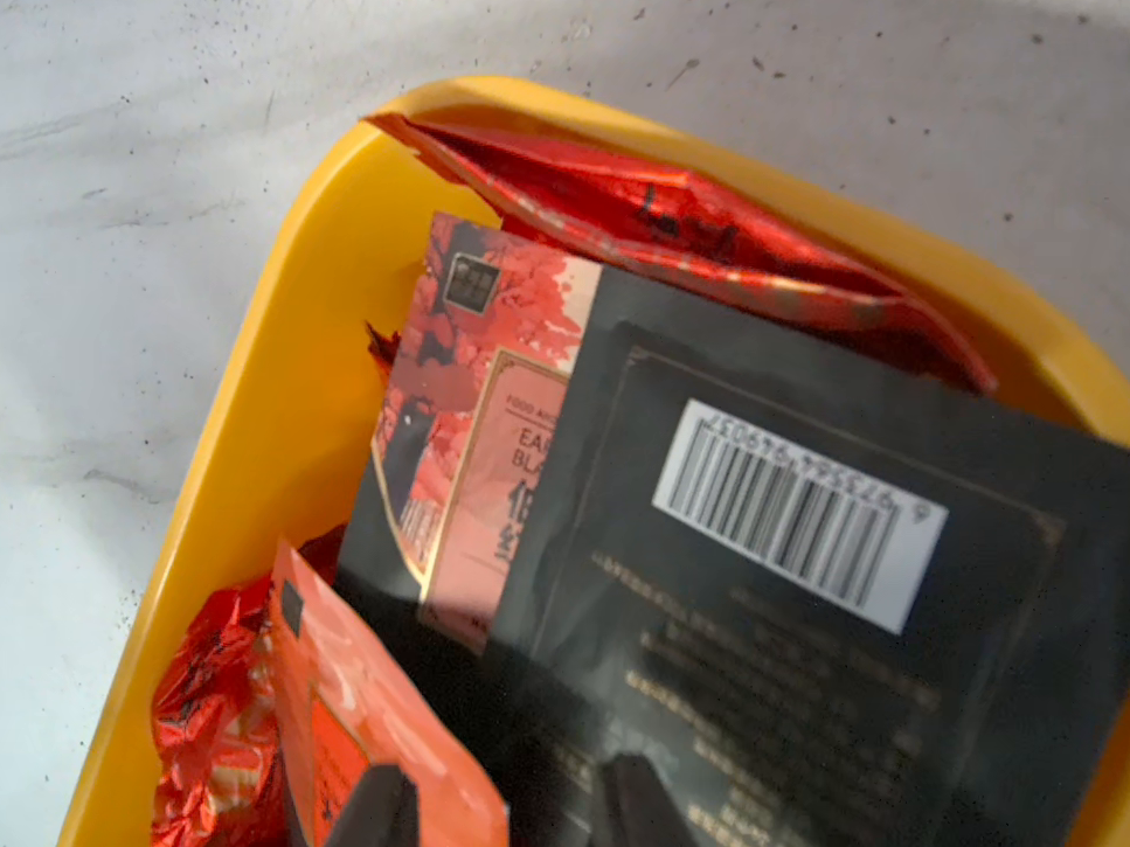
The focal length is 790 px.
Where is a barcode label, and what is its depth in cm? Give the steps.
Location: (803, 513)
Opposite edges: (771, 570), (821, 454)
Span in the image = √((821 − 771)² + (570 − 454)²) = 126 px
Physical span ≈ 1.6 cm
Distance = focal length × physical span / span in the image = 790 × 1.6 / 126 = 10.0 cm
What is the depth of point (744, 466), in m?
0.111
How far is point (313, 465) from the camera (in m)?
0.189
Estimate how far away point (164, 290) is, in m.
0.296
